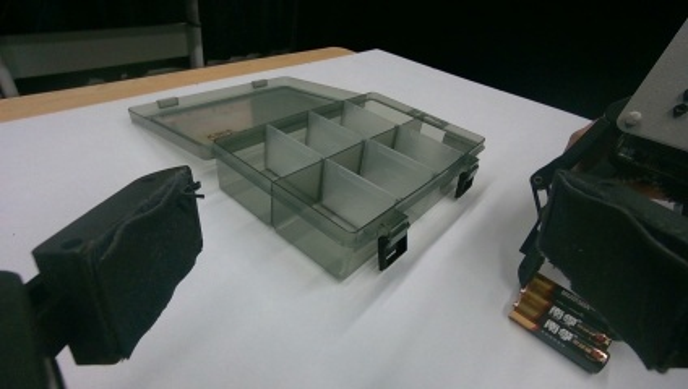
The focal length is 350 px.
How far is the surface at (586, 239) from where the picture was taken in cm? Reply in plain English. I'd estimate 7.4 centimeters.
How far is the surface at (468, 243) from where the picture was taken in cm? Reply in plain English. I'd estimate 26.5 centimeters.
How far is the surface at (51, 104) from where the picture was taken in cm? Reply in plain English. I'd estimate 36.5 centimeters.
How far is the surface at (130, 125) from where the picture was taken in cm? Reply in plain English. I'd estimate 33.0 centimeters.
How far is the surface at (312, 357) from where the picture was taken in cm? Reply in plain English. I'd estimate 17.4 centimeters.
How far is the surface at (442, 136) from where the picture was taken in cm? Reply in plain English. I'd estimate 34.3 centimeters.
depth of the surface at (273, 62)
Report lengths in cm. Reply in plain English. The surface at (273, 62) sits about 59.0 centimeters away.
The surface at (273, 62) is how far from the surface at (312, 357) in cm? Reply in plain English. Looks like 52.5 centimeters.
